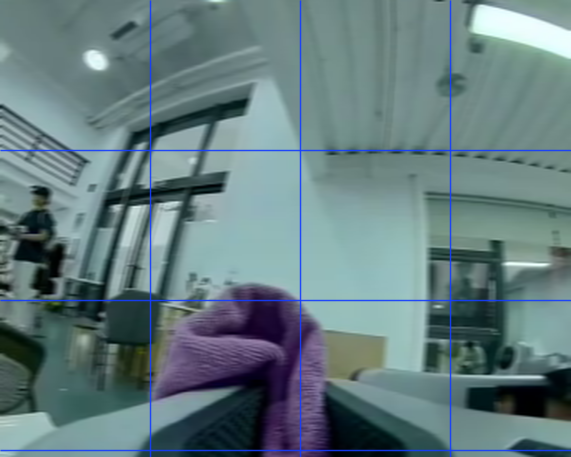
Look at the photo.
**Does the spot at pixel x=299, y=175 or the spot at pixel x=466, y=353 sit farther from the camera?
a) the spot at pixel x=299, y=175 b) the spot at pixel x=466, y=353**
a

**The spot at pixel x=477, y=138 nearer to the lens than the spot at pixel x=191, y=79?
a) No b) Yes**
b

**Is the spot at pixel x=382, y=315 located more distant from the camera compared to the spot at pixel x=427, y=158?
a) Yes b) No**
b

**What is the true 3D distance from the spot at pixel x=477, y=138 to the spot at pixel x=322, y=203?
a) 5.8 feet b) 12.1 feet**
a

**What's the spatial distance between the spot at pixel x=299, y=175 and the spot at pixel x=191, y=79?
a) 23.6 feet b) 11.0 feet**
b

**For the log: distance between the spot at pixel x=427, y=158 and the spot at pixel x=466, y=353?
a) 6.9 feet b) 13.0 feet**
a

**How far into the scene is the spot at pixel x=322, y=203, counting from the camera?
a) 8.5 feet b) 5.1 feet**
a

